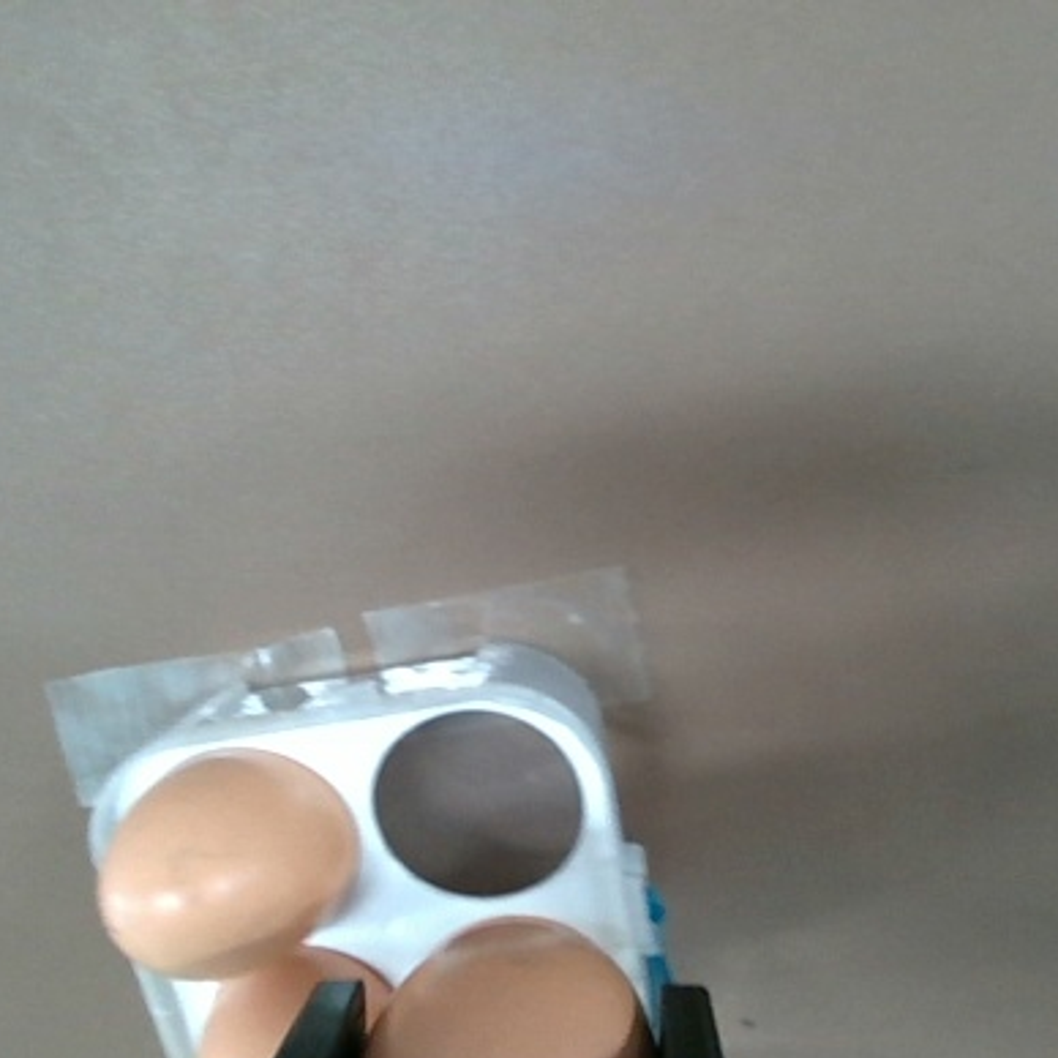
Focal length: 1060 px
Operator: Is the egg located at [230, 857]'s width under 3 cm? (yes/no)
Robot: No.
